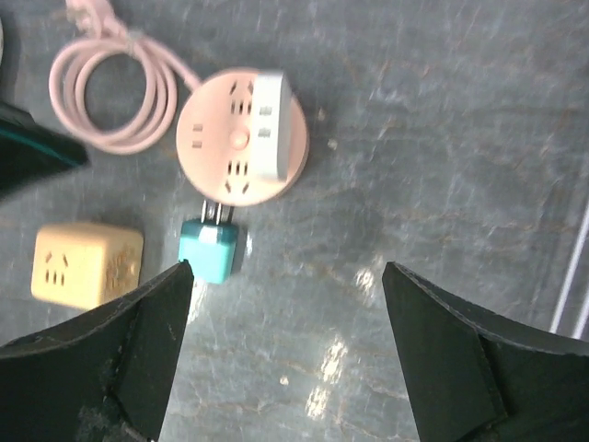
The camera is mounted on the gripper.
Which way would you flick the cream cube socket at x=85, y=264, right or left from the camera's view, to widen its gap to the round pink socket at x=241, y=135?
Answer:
left
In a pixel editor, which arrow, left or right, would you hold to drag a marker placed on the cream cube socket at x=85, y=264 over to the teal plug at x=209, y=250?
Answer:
right
